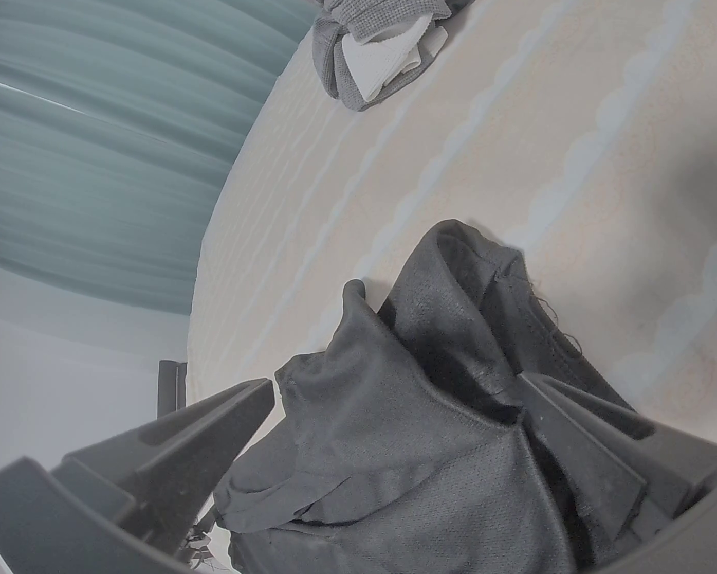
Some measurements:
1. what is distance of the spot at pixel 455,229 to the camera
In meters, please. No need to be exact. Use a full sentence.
From the viewpoint of this photo, the spot at pixel 455,229 is 0.13 meters away.
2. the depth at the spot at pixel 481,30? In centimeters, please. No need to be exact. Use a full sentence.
In camera coordinates, the spot at pixel 481,30 has a depth of 13 centimeters.
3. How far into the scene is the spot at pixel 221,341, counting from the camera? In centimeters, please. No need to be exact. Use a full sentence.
In this image, the depth of the spot at pixel 221,341 is roughly 53 centimeters.
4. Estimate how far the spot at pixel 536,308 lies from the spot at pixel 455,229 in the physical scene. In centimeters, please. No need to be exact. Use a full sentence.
The spot at pixel 536,308 lies at a distance from the spot at pixel 455,229 of about 6 centimeters.
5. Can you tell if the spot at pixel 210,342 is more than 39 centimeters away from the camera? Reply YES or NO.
YES
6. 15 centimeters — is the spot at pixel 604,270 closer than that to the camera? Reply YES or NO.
YES
